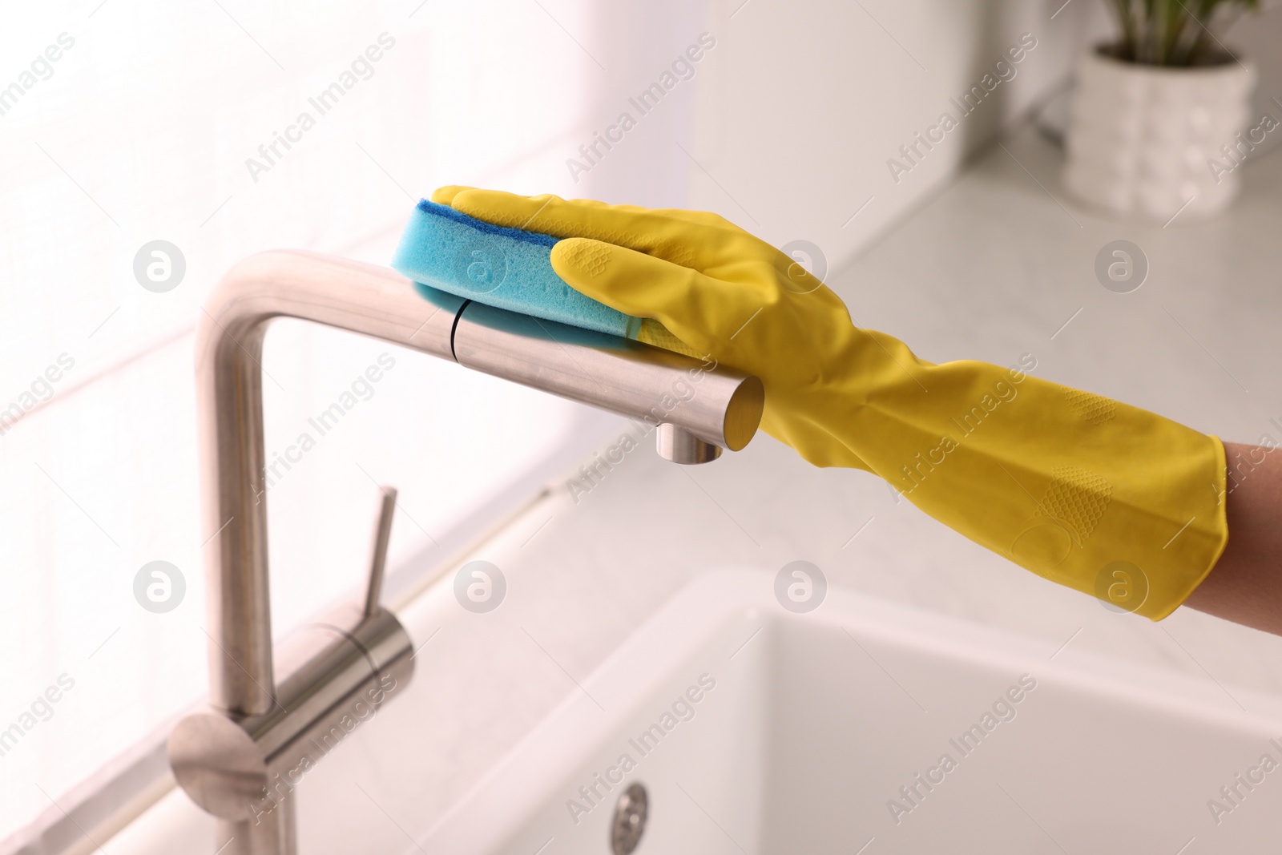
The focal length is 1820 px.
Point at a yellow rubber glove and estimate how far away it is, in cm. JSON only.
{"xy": [907, 405], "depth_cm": 64.4}
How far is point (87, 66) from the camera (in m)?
0.743
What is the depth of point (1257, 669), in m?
0.965
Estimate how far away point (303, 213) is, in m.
0.895
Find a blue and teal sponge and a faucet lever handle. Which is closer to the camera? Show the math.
Blue and teal sponge: pixel (497, 268), depth ≈ 57.4 cm
Faucet lever handle: pixel (380, 547), depth ≈ 66.8 cm
Depths: 57.4 < 66.8
Answer: blue and teal sponge
